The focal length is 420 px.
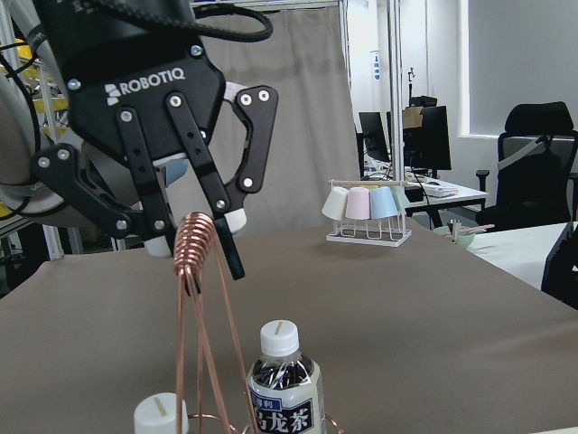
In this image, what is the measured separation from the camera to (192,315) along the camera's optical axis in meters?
0.861

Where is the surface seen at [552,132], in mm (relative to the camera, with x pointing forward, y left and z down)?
(2896, -1822, -578)

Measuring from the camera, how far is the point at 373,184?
1.227m

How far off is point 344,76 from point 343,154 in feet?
1.181

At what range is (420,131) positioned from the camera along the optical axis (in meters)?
2.212

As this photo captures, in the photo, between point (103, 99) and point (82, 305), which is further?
point (82, 305)

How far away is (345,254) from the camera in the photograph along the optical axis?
3.761ft

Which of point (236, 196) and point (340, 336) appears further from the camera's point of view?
point (340, 336)

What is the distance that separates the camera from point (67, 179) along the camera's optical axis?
22.5 centimetres

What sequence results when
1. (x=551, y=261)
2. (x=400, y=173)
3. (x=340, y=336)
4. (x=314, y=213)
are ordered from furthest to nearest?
(x=314, y=213) > (x=400, y=173) > (x=551, y=261) > (x=340, y=336)

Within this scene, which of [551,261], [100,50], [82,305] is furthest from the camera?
[82,305]

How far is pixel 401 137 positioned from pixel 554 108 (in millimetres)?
2053

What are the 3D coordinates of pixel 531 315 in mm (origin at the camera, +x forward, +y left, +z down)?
(738, -427, 176)

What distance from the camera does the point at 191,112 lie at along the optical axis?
0.769 ft

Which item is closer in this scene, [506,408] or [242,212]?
[242,212]

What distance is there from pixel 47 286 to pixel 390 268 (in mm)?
905

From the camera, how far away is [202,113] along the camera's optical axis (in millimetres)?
236

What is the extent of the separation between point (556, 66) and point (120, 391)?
3.716 m

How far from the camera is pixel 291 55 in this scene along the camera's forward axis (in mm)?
1914

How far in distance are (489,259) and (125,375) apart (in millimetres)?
1077

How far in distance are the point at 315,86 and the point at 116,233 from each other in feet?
6.007

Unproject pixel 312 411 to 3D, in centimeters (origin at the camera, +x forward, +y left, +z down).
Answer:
(33.3, -1.7, 15.7)

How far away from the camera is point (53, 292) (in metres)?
1.064
